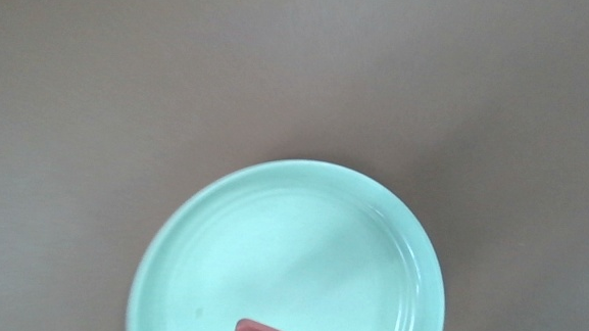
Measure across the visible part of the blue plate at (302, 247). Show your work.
True size ≈ 19.1 cm
Opposite edges: (134, 280), (442, 286)
Size in pixels = sqrt((442 - 134)^2 + (286 - 280)^2) = 308 px
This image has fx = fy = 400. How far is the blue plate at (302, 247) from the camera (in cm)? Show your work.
Depth = focal length * true size / size in pixels = 400 * 19.1 / 308 = 24.8 cm
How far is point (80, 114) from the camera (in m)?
0.232
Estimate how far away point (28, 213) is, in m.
0.232
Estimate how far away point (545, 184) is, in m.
0.293
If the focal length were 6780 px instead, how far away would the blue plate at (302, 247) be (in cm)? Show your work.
Depth = focal length * true size / size in pixels = 6780 * 19.1 / 308 = 420.4 cm
